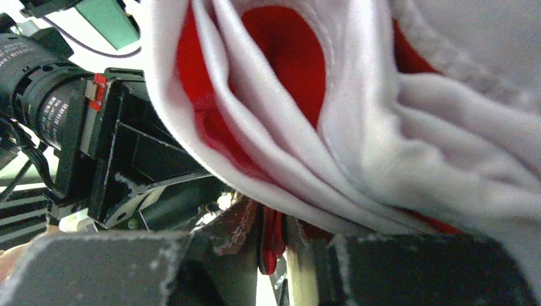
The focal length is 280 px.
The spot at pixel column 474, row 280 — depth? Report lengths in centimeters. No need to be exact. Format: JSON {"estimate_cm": 3}
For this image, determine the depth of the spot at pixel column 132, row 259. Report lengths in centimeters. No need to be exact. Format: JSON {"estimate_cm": 3}
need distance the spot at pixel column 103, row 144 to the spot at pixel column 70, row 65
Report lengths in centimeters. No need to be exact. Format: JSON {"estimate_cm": 9}
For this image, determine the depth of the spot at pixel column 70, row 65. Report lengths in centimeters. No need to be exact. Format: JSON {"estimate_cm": 20}
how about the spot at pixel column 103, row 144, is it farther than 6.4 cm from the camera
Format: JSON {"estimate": true}
